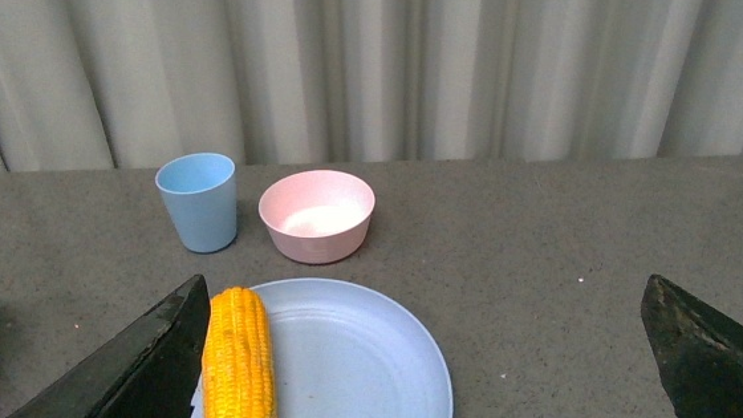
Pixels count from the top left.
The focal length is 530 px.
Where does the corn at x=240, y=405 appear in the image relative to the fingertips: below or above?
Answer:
below
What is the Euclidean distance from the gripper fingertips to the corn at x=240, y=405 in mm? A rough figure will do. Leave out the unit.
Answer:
285
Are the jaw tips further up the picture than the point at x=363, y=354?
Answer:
yes
